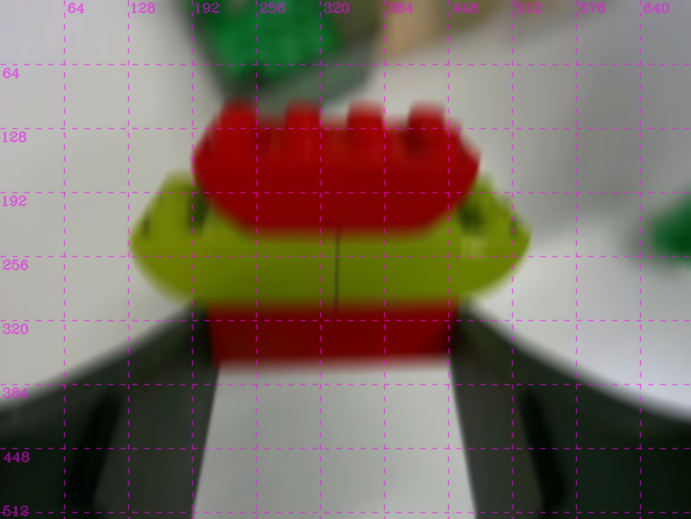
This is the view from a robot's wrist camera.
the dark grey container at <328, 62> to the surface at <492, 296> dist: 5.8 inches
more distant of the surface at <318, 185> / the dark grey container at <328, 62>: the dark grey container at <328, 62>
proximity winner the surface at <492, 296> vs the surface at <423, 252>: the surface at <423, 252>
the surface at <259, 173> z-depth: 4.4 inches
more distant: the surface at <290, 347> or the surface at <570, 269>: the surface at <570, 269>
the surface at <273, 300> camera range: 5.1 inches
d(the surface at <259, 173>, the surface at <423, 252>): 1.7 inches
